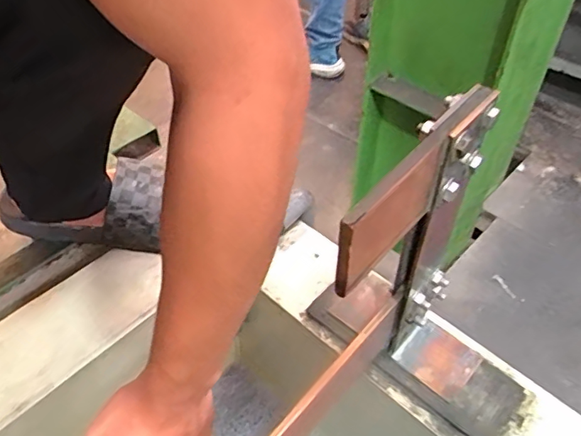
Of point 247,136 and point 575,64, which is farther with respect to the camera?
point 575,64

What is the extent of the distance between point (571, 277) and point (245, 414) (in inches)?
33.81

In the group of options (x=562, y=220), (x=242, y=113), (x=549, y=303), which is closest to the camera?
(x=242, y=113)

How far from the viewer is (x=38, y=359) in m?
0.49

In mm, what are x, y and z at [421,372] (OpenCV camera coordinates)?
(121, 143, 460)

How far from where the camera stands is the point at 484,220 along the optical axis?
49.58 inches

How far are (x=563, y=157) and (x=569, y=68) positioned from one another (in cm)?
55.5

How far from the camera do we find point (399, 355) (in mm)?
470

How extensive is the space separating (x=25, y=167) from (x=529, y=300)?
1024mm

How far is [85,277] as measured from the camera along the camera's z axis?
0.55 metres

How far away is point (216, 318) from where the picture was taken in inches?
11.45

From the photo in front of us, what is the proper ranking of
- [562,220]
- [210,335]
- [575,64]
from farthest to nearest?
1. [575,64]
2. [562,220]
3. [210,335]

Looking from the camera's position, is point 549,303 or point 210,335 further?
point 549,303

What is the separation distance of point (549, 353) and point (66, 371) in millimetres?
940

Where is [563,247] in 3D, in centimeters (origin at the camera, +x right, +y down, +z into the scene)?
(66.4, 7.3, 121.7)

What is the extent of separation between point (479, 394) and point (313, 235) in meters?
0.24

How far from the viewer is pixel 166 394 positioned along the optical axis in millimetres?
326

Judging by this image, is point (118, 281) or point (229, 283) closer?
point (229, 283)

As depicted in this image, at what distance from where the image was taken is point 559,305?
107.8cm

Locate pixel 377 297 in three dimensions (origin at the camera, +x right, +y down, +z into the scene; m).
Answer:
(0.089, 0.081, 0.511)

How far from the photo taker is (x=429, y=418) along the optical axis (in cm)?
44.3

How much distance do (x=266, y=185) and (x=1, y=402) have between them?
1.223 ft

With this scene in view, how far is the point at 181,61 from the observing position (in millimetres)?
199
